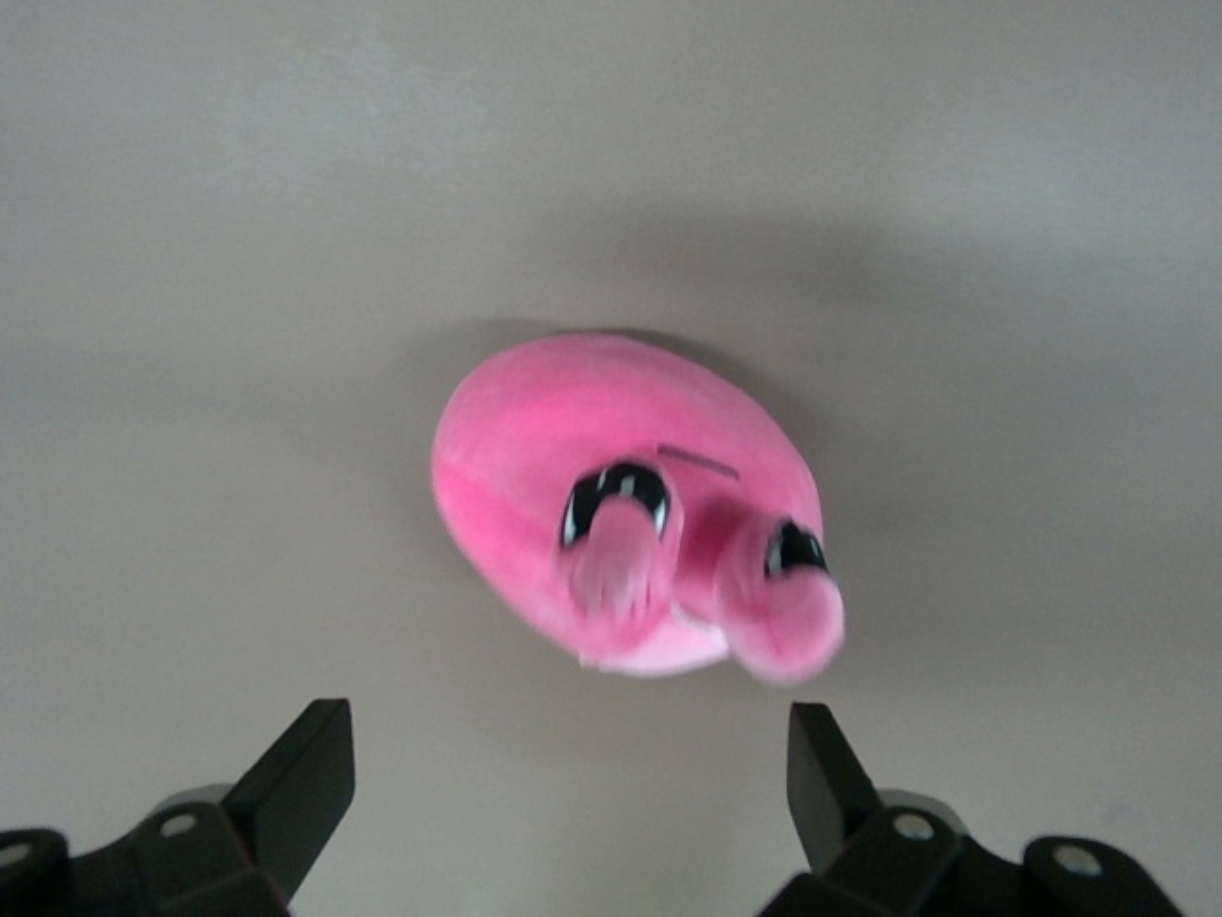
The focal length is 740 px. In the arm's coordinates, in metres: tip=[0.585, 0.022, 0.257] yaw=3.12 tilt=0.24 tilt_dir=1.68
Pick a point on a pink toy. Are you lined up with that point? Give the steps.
Pink toy: at (634, 505)
Going straight down, the gripper lands at: (578, 532)
Offset right in the image ≈ 0.021 m
Offset up in the image ≈ 0.010 m
Image right, in the arm's axes = (cos(yaw), sin(yaw)) = (cos(3.12), sin(3.12)) = (-1.000, 0.022)
Image up, in the arm's axes = (-sin(yaw), cos(yaw)) = (-0.022, -1.000)
Move = offset right × image right + offset up × image up = 0.021 × (-1.000, 0.022) + 0.010 × (-0.022, -1.000) = (-0.021, -0.010) m
Goal = tip + move = (0.585, 0.022) + (-0.021, -0.010) = (0.564, 0.012) m
Distance to move = √((-0.021)² + (-0.010)²) = 0.023 m
Lined up (within 0.02 m)? 0.023 ≥ 0.02, so no
